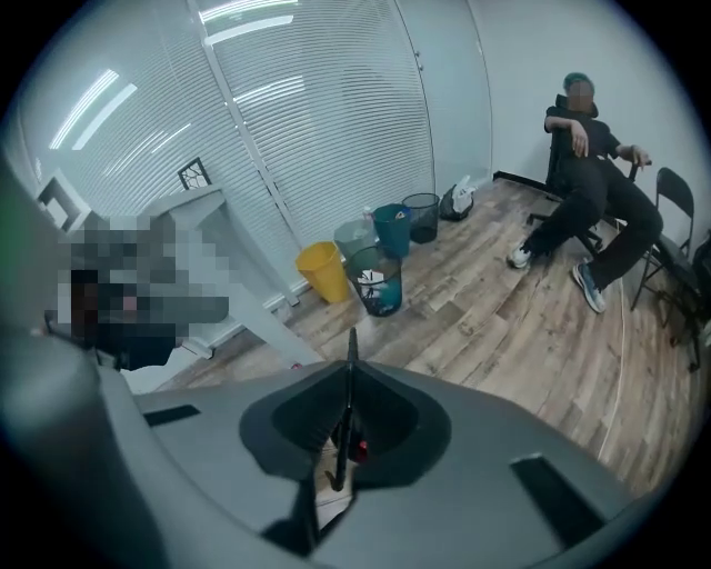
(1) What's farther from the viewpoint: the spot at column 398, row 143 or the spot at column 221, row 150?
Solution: The spot at column 398, row 143.
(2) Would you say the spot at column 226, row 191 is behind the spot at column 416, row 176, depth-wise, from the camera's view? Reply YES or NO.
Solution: NO.
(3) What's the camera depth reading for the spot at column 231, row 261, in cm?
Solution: 76.1 cm.
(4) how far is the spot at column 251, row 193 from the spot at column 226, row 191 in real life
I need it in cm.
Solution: 11.8 cm.
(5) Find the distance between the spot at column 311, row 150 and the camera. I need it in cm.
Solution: 67.2 cm.
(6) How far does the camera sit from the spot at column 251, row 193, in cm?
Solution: 66.0 cm.
